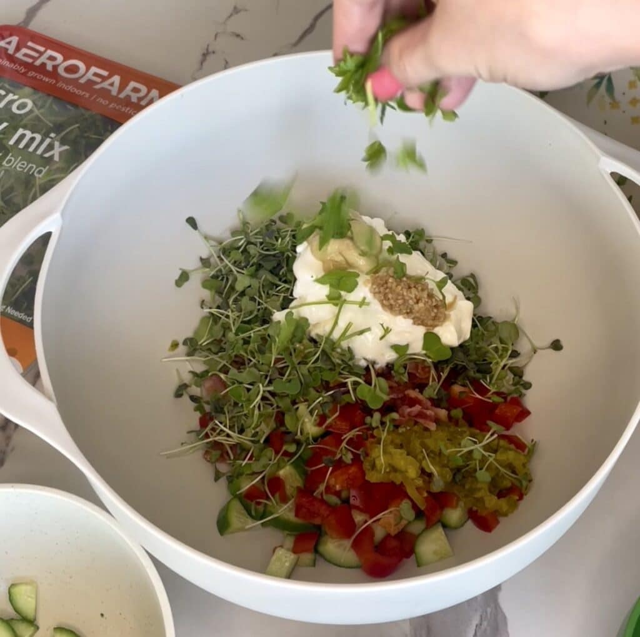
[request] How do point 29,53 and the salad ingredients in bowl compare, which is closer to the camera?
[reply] Looks like the salad ingredients in bowl.
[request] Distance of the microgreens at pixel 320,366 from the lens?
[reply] 50.2 cm from the camera.
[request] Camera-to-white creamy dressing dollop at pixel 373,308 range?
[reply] Approximately 49.8 cm.
